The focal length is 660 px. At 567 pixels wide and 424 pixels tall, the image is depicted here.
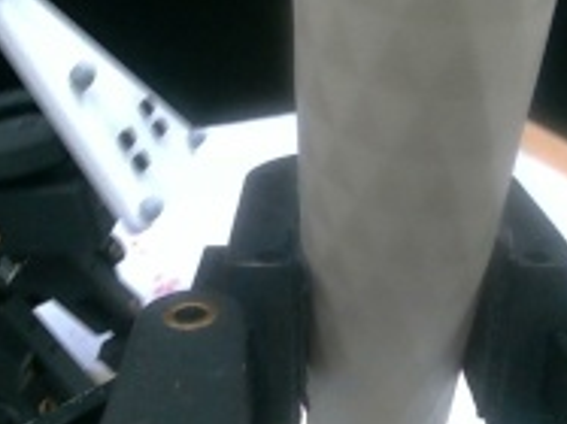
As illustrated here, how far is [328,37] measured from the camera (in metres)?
0.06

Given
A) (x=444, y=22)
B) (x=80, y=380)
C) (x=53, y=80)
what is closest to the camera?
(x=444, y=22)

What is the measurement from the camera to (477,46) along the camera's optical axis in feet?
0.20

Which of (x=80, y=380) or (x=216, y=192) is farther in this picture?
(x=216, y=192)

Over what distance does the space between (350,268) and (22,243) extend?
125 mm

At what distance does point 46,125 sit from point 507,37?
14.0 cm

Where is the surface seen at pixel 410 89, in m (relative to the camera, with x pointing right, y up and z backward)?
(0.012, 0.012, -0.062)

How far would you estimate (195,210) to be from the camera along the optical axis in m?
0.40

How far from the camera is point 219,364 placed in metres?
0.07

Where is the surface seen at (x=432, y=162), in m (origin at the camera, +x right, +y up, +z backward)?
(0.015, 0.005, -0.066)

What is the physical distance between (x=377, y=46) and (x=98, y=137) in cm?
11.0

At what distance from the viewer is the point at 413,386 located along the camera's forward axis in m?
0.09

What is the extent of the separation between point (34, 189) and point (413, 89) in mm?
130

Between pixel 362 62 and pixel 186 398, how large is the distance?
0.117 feet

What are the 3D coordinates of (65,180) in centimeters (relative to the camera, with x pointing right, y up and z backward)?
(-5.5, 0.8, -16.9)

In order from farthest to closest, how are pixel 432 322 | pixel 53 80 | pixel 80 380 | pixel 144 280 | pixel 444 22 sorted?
1. pixel 144 280
2. pixel 80 380
3. pixel 53 80
4. pixel 432 322
5. pixel 444 22

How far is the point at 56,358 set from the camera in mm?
200

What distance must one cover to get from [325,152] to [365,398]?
36 millimetres

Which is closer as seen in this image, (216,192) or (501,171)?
(501,171)

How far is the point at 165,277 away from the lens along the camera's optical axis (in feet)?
1.12

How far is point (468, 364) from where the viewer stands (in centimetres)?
8.9

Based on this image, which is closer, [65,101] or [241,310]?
[241,310]

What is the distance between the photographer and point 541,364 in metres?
0.08
